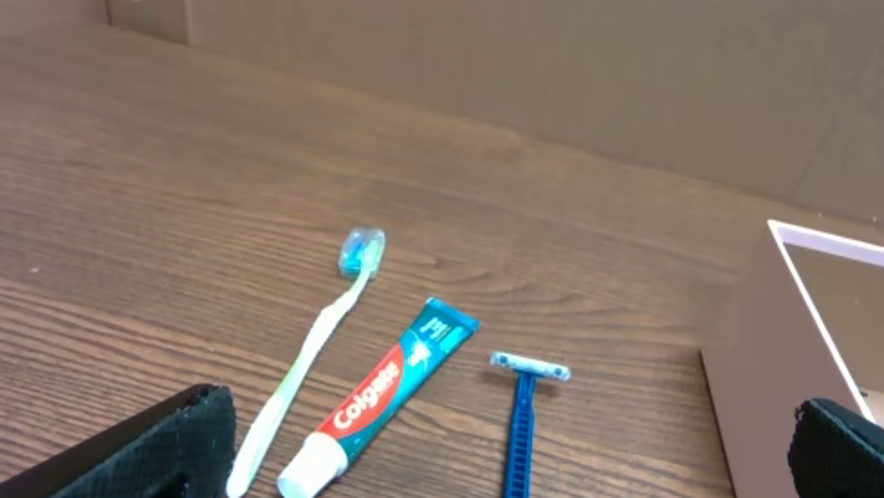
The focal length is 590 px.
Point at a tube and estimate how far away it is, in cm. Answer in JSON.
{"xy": [442, 327], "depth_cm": 33.7}
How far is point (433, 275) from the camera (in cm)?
39.1
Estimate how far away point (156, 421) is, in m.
0.077
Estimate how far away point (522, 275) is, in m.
0.412
